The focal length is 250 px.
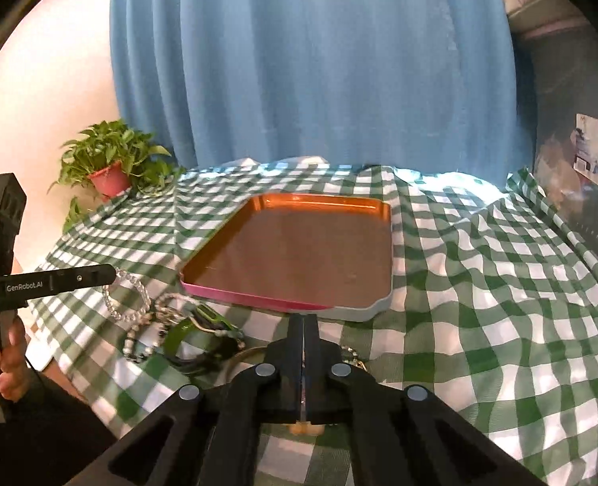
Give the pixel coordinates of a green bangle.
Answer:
(186, 334)

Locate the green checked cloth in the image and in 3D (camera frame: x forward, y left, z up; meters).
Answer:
[485, 306], at (0.196, -0.195, -0.063)

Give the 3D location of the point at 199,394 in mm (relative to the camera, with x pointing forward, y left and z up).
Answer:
(61, 32, -47)

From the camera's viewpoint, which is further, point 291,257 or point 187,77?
point 187,77

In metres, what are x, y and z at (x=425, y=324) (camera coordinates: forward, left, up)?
(0.190, -0.113, -0.072)

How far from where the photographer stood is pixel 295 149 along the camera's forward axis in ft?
2.086

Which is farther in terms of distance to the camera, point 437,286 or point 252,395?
point 437,286

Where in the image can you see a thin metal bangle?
(246, 352)

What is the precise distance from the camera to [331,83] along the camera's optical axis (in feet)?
1.471

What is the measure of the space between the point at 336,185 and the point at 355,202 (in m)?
0.104

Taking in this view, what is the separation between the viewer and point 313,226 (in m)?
0.374

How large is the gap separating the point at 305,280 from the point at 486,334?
0.200 metres

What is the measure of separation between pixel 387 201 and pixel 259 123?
1.270 ft

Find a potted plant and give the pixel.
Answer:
(110,162)

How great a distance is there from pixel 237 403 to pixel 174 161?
815 millimetres

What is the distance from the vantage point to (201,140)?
64.1 cm

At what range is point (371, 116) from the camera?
1.526ft

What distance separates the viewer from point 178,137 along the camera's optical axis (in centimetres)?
65.5

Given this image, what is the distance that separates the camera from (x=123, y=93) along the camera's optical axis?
0.629 meters

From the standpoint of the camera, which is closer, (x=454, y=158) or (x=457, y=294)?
(x=457, y=294)

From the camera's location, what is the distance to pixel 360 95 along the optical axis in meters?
0.446
